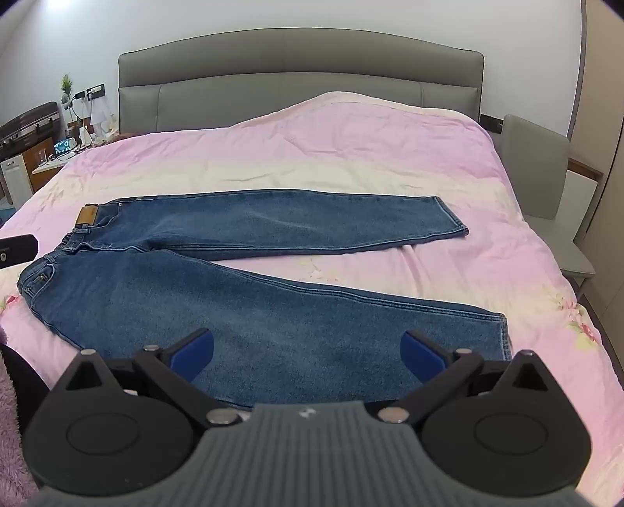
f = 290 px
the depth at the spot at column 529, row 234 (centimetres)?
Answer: 57.9 cm
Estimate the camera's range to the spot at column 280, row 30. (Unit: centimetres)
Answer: 103.6 cm
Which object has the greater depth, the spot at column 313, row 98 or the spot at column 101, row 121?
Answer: the spot at column 101, row 121
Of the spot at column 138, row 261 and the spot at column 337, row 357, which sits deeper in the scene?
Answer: the spot at column 138, row 261
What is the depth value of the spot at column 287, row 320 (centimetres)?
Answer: 42.0 cm
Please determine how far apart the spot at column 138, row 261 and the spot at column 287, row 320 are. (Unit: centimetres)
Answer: 29.5 cm
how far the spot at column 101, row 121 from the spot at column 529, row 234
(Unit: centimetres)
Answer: 225.7 cm
